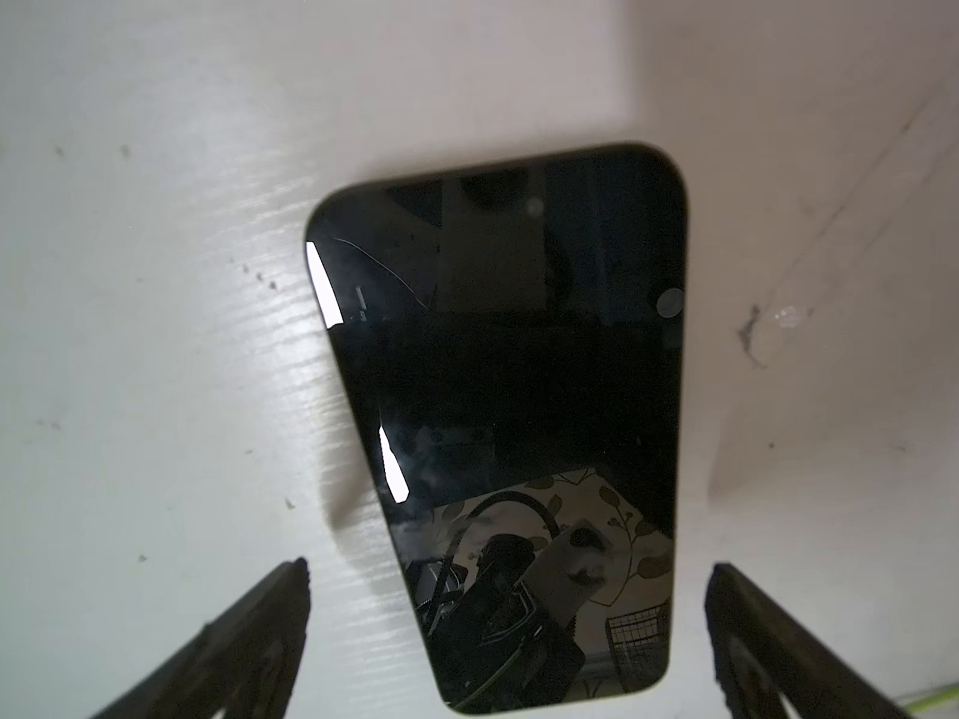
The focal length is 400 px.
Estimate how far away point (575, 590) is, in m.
0.11
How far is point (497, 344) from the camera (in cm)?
8.4
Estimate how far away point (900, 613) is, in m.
0.13
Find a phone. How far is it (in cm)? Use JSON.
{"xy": [498, 280], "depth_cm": 7.9}
